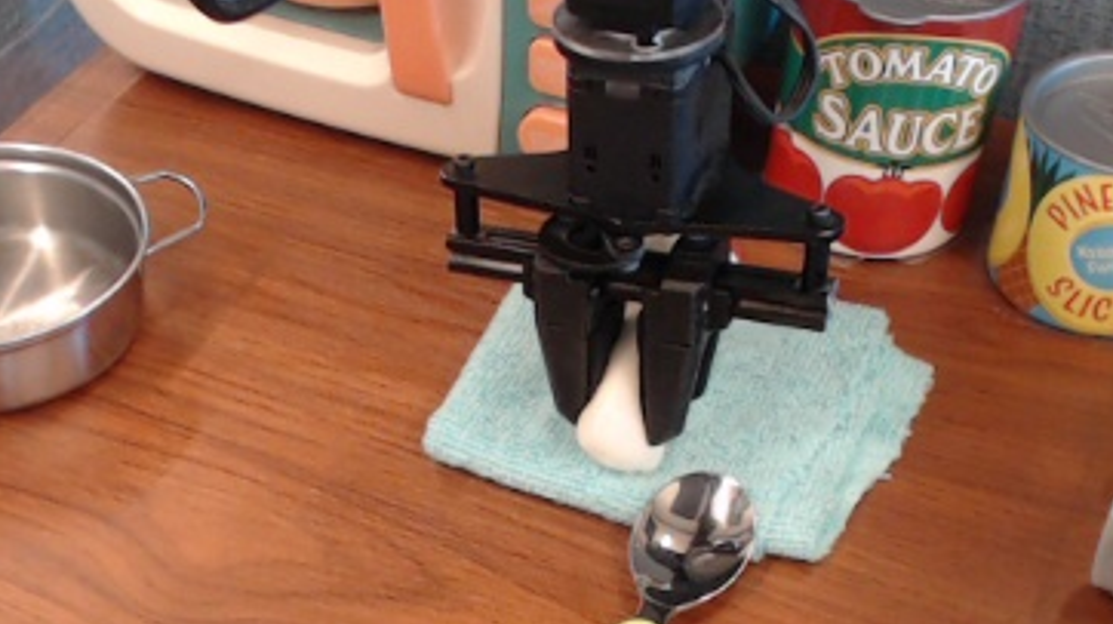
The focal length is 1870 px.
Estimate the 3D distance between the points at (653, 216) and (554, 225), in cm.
3.1
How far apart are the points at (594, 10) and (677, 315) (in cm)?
7.8
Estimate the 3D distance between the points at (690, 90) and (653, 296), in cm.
5.3
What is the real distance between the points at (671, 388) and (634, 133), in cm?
7.0
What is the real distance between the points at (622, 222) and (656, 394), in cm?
5.0
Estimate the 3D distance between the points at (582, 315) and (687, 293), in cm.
3.1
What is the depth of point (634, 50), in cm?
41.9
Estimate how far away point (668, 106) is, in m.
0.43
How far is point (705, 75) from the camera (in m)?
0.45
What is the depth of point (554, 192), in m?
0.46
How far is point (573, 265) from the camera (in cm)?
47.0
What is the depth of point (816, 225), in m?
0.45
